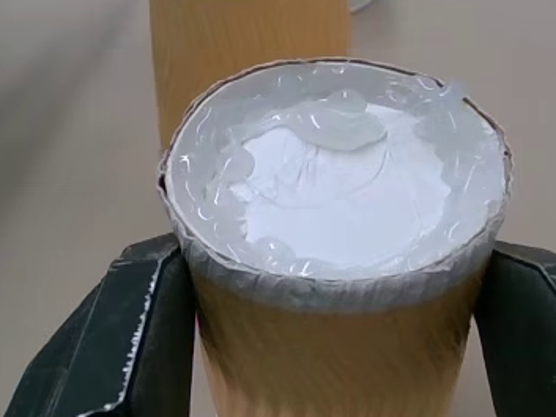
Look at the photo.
Tell me: pixel (259, 150) or pixel (144, 342), which is nearer the camera? Return JSON. -> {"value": "pixel (144, 342)"}
What's the distance to pixel (449, 282) from the camera position? Use inches. Return JSON. -> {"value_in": 3.2}
how far away is pixel (292, 359) from the camera in this shot
Use inches. Return JSON. -> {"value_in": 3.3}
Need to know if pixel (548, 36) is further from the camera than pixel (186, 73). Return JSON. -> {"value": true}
How far does pixel (449, 282) sit from pixel (144, 342)? Use inches. Return JSON. -> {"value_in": 1.6}
Please report the distance between the lens and pixel (355, 172). Use inches. Return JSON. -> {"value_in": 3.8}
Let me check the distance from pixel (259, 150) to pixel (186, 73). Use inches. Return JSON. -> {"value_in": 2.6}
